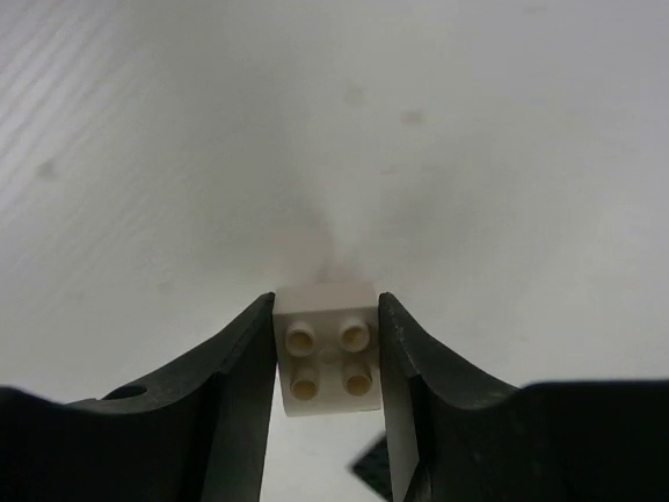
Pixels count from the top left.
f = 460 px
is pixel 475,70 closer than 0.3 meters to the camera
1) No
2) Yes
2)
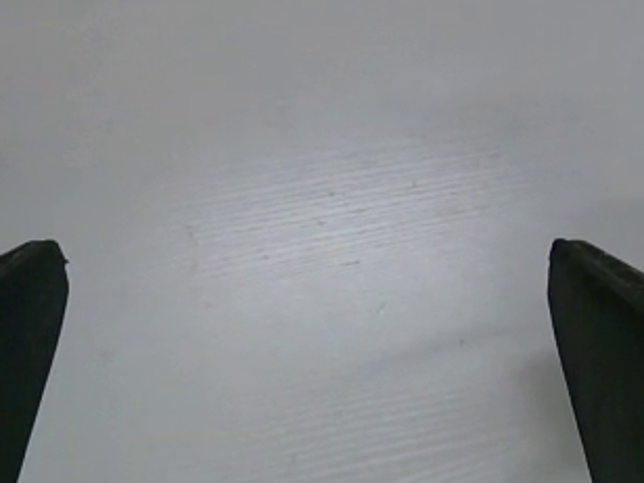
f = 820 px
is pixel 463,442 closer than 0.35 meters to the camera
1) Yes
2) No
2)
